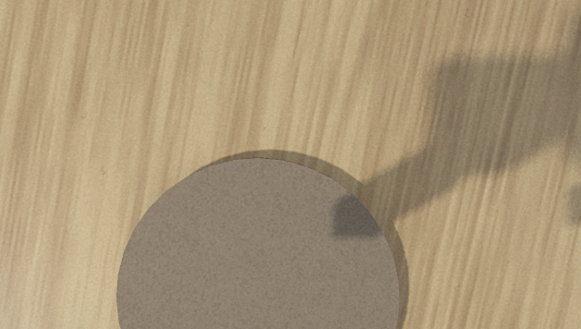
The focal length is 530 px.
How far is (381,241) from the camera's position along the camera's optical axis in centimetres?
17.2

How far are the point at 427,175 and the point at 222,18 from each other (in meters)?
0.084

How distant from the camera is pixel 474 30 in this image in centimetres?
17.2

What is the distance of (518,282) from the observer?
0.179 meters

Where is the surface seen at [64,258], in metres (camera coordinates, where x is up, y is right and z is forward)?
(-0.031, -0.075, 0.173)

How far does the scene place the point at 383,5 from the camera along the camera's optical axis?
0.171m

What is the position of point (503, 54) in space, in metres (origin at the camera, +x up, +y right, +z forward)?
(0.035, 0.068, 0.173)

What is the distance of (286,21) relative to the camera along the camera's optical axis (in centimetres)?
17.0

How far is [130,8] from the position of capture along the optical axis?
0.552 feet

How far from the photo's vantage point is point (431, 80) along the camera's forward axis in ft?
0.568

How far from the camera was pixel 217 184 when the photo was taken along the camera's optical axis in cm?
16.9

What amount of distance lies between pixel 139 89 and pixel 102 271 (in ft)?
0.202
